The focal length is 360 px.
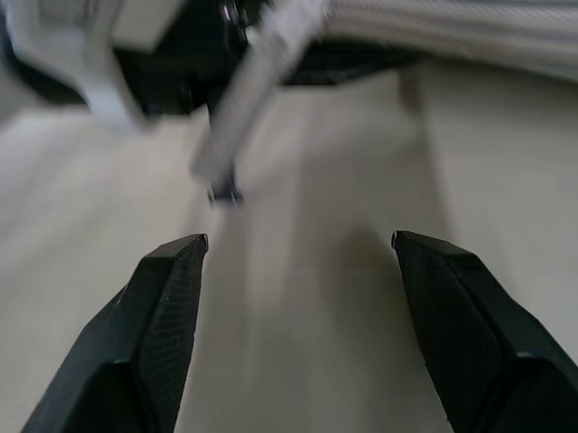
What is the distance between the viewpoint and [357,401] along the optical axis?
8.1 centimetres

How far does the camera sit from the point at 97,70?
0.291ft

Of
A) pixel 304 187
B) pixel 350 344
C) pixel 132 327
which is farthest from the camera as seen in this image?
pixel 304 187

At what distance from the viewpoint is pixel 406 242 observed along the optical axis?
0.296 feet

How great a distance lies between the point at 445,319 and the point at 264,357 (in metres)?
0.05

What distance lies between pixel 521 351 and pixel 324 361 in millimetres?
45

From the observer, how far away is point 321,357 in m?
0.09

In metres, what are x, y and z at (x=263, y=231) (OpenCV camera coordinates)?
(-0.009, 0.005, 0.123)

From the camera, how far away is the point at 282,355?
0.09 m

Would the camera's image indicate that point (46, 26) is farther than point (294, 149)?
No

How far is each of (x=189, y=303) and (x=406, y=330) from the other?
2.10 inches

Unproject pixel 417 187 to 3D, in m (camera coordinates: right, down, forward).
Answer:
(0.043, -0.010, 0.121)

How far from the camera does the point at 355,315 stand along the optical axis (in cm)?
9.5

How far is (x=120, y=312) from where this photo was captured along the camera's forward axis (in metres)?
0.06

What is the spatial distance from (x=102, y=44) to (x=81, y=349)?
69 millimetres

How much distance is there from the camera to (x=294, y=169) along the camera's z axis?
0.455 ft

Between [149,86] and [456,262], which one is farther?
[149,86]

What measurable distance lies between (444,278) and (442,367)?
0.02 meters

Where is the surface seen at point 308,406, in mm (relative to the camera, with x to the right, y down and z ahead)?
(4, 44, 82)

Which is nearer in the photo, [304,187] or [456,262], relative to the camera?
[456,262]

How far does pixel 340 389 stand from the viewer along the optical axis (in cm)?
8.3

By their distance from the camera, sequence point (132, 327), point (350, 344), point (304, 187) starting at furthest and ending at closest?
point (304, 187), point (350, 344), point (132, 327)

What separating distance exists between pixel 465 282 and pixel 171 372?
60mm
